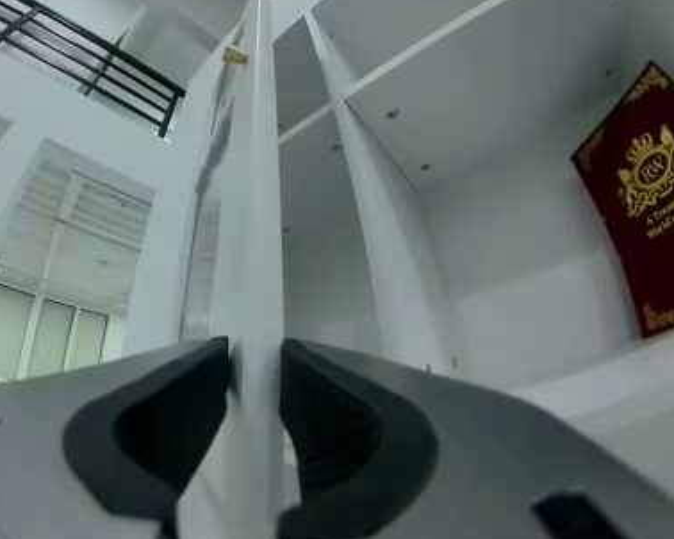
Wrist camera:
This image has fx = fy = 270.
(1) What's nearer the camera in this picture, the open shelves near (482, 109) or the spot at (271, 320)?
Solution: spot at (271, 320)
(2) Looking at this photo, what's the depth of the door near (254, 268), in cm? Just the number.
Solution: 12.1
(3) Can you tell how far the spot at (141, 147) is from the camera, in cm? Just the number.
Solution: 136.8
